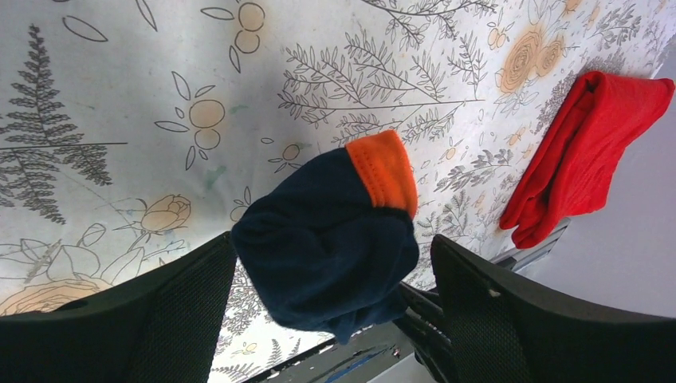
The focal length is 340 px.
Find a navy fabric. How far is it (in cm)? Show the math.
Location: (327, 247)
Opposite edges: (265, 305), (394, 209)
Size in the image = sqrt((394 - 265)^2 + (305 - 209)^2) = 161 px
Real size ≈ 5.7 cm
Depth = focal length * real size / size in the image = 340 * 5.7 / 161 = 12.0 cm
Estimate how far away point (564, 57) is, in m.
0.267
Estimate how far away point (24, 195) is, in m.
0.103
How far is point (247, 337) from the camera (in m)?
0.214
